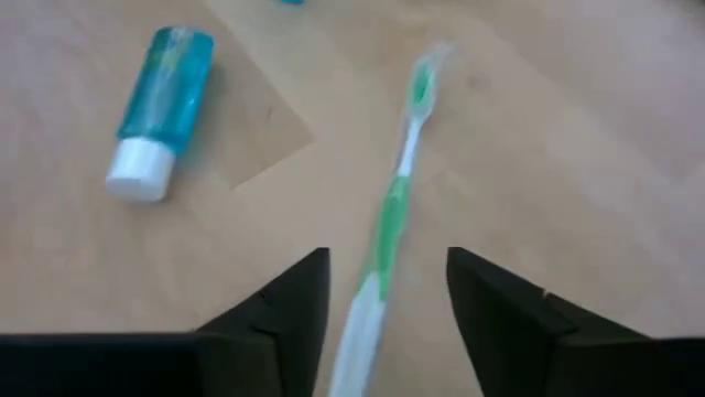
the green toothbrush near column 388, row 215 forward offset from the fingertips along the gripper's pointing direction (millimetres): 56
